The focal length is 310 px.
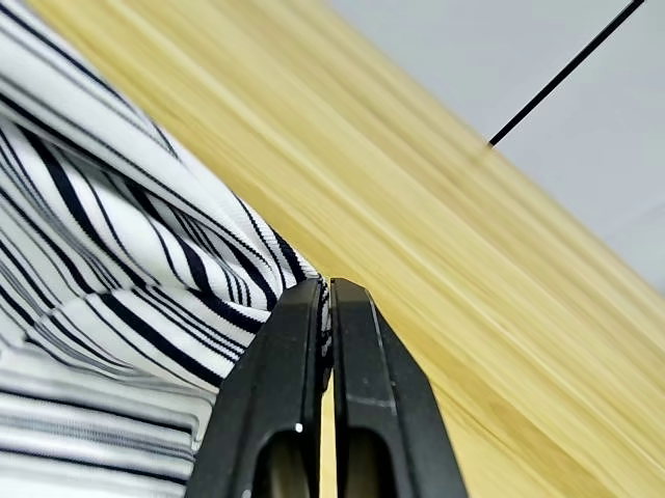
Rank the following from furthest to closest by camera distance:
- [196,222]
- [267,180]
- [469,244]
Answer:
1. [469,244]
2. [267,180]
3. [196,222]

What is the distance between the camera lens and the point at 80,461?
106 mm

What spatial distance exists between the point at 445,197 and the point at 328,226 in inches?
8.59

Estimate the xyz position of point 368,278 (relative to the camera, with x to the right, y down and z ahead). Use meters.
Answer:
(0.027, 0.009, 0.239)

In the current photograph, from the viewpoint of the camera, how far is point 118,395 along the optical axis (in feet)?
0.384

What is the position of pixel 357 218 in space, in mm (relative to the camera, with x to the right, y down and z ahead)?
(23, -43, 278)

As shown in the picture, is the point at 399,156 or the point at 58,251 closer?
the point at 58,251

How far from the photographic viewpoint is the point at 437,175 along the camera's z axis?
1.422 feet

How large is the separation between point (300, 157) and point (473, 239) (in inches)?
8.83

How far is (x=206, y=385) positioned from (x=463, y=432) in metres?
0.165

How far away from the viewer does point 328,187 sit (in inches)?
11.17

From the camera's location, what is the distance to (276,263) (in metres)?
0.099

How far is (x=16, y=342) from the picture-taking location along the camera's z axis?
11.3 cm

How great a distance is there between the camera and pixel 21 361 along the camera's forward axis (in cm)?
11.1

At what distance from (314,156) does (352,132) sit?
0.324 ft

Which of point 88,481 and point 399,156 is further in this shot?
point 399,156

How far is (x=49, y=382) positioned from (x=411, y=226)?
28.7cm

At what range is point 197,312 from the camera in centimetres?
10.8

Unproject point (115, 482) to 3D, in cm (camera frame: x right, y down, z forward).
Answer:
(-7.5, 7.4, 10.8)

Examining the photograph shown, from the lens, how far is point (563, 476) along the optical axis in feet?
0.719

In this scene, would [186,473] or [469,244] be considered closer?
[186,473]

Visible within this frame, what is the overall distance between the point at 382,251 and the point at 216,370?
7.28 inches

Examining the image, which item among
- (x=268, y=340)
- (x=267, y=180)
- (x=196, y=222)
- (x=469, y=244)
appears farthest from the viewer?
(x=469, y=244)
